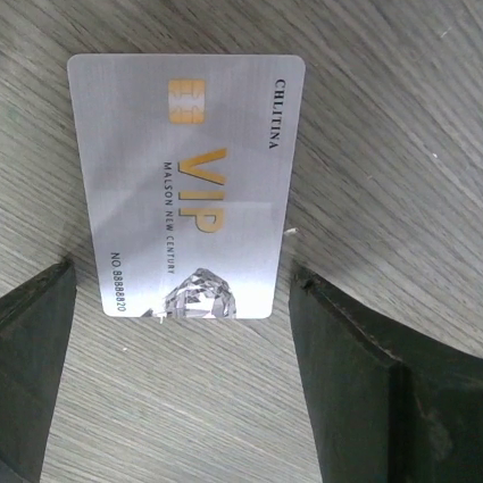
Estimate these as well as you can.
For a two-finger grasp, how wide is the white VIP card at (186, 118)? (Unit: mm) Digits only. 53
How far does the camera sit from the white VIP card at (186, 118)? (Unit: mm) Digits only. 118
